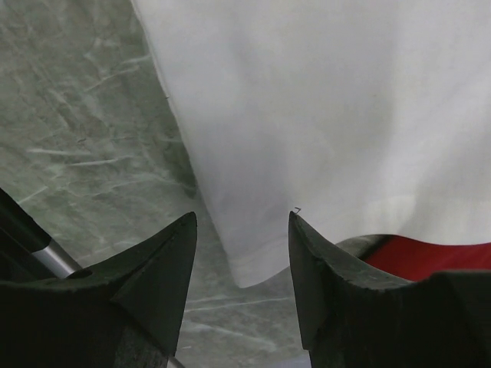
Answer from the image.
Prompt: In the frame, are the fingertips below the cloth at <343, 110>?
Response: yes

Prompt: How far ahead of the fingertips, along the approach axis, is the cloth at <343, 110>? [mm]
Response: about 31 mm

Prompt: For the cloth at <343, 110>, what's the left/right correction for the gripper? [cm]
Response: 4.6 cm to the right

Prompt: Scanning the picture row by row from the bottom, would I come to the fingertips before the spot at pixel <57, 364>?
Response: no

